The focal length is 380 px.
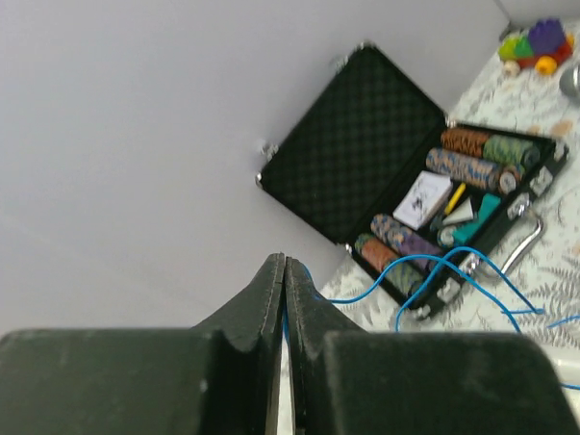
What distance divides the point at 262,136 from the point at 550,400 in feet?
2.08

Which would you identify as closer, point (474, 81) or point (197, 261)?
point (197, 261)

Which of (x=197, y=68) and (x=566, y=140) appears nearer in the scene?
(x=566, y=140)

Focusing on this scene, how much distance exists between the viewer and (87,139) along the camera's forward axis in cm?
55.4

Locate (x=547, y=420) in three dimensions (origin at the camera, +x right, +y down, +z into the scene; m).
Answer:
(0.020, 0.016, 0.030)

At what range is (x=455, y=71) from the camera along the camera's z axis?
73.1 cm

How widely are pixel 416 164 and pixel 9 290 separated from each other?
688 millimetres

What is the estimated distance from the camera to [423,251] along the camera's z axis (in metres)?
0.53

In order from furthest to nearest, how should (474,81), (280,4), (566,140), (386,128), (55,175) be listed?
(474,81) > (386,128) > (280,4) > (55,175) > (566,140)

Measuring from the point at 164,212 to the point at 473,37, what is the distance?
2.183 feet

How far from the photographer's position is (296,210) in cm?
66.2

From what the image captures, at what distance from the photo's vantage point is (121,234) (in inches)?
23.72

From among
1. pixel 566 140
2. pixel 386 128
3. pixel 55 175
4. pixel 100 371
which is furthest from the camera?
pixel 386 128

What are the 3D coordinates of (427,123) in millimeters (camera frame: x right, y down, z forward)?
(241, -164, 660)

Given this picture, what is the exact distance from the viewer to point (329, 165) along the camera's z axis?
25.72 inches

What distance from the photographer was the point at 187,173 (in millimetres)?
615

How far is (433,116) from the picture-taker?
656mm

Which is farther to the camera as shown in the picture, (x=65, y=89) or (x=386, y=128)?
(x=386, y=128)

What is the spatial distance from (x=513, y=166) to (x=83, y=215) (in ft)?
2.06

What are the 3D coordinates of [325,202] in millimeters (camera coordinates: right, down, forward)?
(63, -26, 668)

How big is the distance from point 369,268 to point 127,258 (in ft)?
1.30

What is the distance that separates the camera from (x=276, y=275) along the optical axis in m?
0.12

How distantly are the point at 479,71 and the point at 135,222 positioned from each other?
0.71 m
